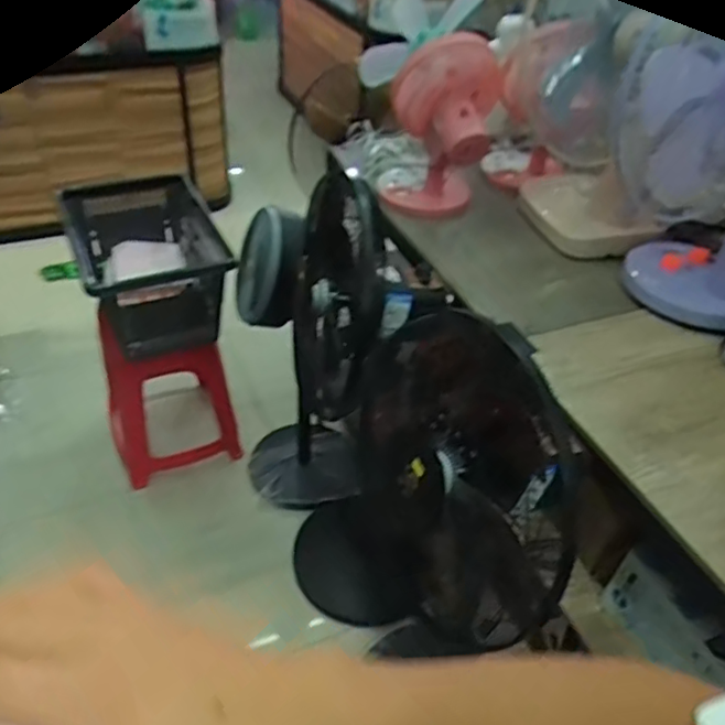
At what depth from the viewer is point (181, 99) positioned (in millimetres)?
2692

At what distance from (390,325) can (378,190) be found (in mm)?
392

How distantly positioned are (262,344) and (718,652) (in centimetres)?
160.2

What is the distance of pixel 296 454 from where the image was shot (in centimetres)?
200.7

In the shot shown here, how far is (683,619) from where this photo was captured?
936 millimetres

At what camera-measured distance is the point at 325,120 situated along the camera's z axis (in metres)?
1.841

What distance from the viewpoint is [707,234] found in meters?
1.287

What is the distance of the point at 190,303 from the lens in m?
1.972

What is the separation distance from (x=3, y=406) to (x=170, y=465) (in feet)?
1.936

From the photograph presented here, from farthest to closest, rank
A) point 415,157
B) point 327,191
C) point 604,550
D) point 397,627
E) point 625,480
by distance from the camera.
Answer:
point 397,627
point 415,157
point 327,191
point 604,550
point 625,480

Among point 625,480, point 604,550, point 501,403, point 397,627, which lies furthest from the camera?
point 397,627

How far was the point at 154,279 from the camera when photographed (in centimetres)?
190.4

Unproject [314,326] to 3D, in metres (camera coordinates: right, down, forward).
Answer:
(-0.087, -0.065, 1.202)

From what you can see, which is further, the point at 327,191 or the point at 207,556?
the point at 207,556

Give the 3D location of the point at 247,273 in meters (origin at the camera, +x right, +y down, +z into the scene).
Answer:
(-0.257, -0.198, 1.474)

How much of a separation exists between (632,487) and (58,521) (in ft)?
5.480

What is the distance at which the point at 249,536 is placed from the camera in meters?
1.989

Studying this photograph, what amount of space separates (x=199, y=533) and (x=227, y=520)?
0.090 meters

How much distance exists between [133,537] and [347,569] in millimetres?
672

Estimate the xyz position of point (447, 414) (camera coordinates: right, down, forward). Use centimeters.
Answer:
(10.8, 6.6, 83.3)

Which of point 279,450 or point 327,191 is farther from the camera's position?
point 279,450

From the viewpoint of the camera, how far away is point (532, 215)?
1.373m

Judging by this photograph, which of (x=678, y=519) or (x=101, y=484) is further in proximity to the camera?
(x=101, y=484)
